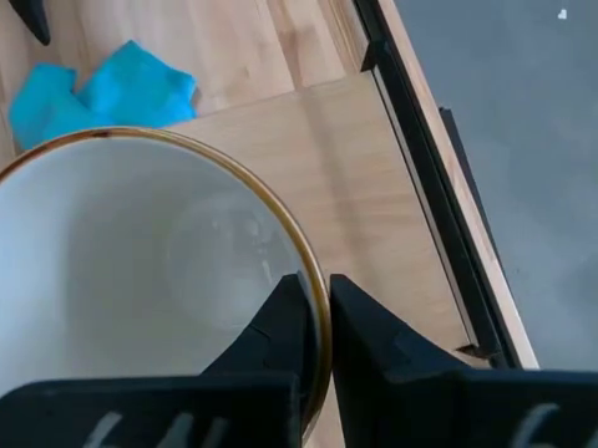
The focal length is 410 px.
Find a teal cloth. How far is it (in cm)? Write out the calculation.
Pixel: (137, 93)
Edges: (12, 106), (191, 76)
Apparent span = sqrt((191 - 12)^2 + (106 - 76)^2) = 181 px
Actual span: about 19.0 cm
Depth = focal length * actual span / apparent span = 410 * 19.0 / 181 = 43.0 cm
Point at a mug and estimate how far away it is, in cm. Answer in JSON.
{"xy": [126, 247], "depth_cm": 13.6}
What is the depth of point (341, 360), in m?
0.08
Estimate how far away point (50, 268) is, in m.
0.13
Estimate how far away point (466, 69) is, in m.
1.39
